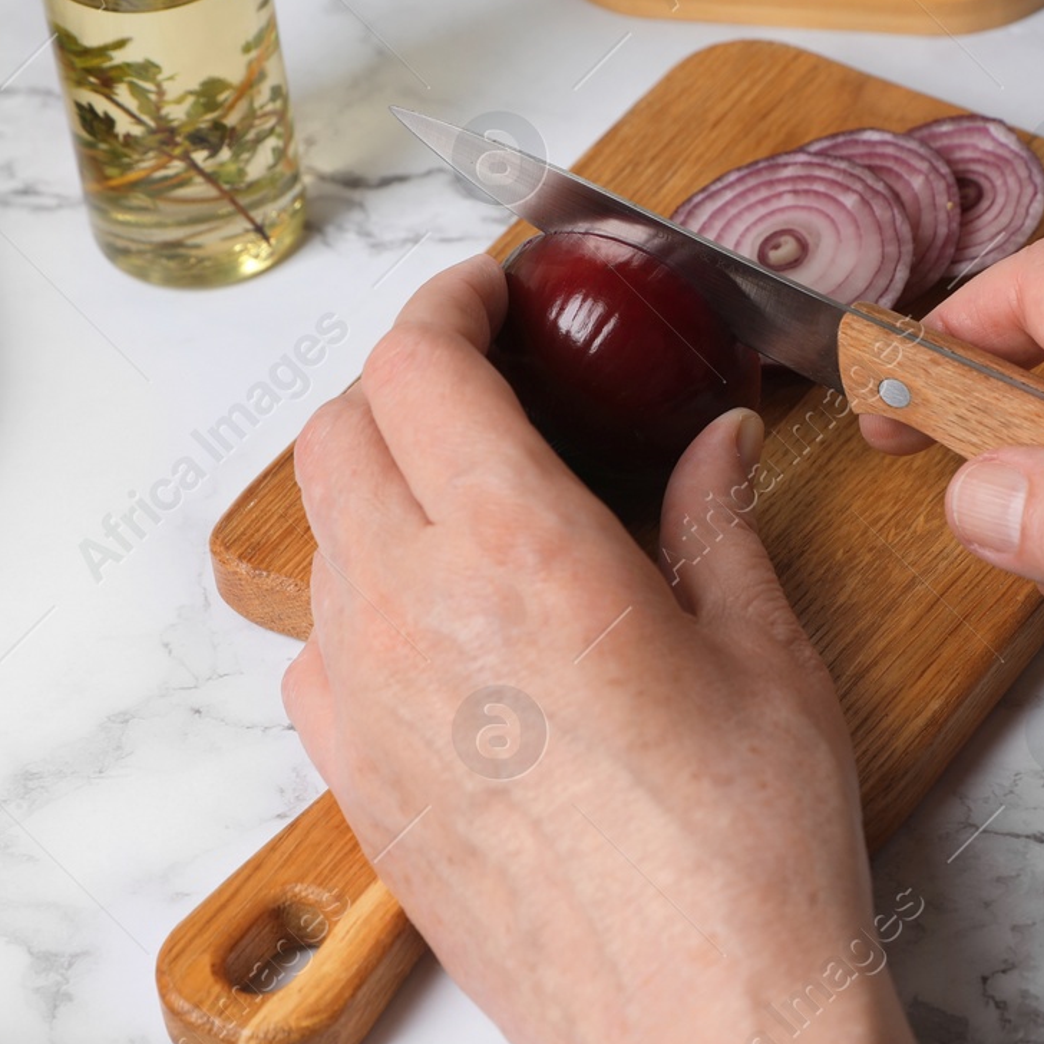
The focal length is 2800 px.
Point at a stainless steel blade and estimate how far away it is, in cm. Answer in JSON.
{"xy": [679, 248], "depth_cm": 66.3}
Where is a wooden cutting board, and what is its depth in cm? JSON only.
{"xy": [821, 547], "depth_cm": 68.3}
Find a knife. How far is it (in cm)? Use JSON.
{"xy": [810, 320], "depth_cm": 65.9}
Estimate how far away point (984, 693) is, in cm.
66.0
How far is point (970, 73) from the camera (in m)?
0.840
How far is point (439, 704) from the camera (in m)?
0.587
